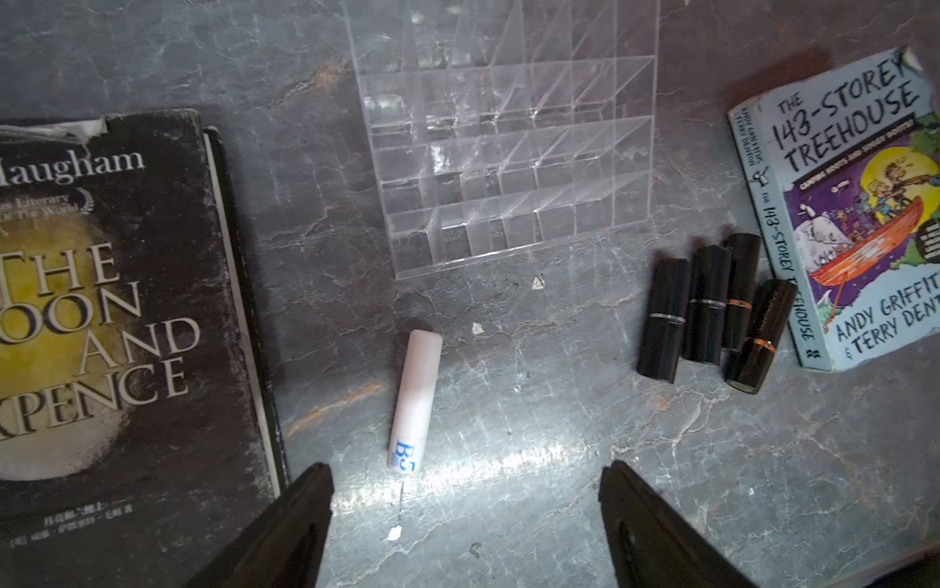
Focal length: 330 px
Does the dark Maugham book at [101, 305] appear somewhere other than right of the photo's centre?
Yes.
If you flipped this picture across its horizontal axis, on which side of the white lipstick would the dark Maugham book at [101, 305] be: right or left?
Left.
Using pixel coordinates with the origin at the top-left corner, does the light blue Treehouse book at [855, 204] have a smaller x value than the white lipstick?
No.
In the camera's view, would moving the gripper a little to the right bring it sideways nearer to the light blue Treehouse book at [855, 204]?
Yes.
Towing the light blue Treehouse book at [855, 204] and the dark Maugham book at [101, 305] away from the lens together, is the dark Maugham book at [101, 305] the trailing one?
Yes.
